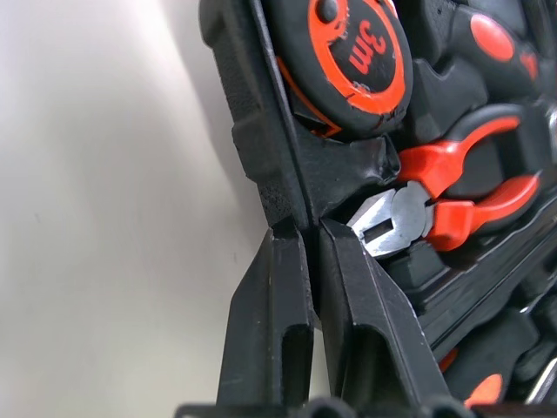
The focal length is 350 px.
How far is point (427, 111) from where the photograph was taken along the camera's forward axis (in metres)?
0.122

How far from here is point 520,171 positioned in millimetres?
144

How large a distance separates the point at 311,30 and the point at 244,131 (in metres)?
0.030

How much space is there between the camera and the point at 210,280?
0.111m

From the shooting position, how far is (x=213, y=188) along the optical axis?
0.387ft

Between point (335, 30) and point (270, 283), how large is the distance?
6.8 centimetres

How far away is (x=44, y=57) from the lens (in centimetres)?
10.2

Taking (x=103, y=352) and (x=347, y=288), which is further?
(x=103, y=352)

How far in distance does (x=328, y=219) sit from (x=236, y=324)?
0.141 ft

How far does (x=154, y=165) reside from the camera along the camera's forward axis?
110mm

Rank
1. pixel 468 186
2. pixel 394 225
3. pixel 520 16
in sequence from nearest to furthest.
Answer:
1. pixel 394 225
2. pixel 468 186
3. pixel 520 16

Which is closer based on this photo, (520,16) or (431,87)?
(431,87)

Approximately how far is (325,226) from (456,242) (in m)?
0.063

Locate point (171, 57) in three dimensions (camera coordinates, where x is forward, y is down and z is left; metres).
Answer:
(0.120, -0.054, 0.037)

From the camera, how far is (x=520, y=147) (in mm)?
142

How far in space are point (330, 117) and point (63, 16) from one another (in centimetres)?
9.0

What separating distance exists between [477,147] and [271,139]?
95 mm

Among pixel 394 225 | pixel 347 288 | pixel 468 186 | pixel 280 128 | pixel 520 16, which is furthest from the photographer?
pixel 520 16

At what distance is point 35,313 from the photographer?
8.9 cm

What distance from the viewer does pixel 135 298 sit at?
0.100 m

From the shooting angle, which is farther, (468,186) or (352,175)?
(468,186)

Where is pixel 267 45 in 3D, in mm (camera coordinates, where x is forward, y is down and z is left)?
(82, -40, 3)

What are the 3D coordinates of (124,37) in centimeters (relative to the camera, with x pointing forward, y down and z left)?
(11.4, -5.8, 5.1)
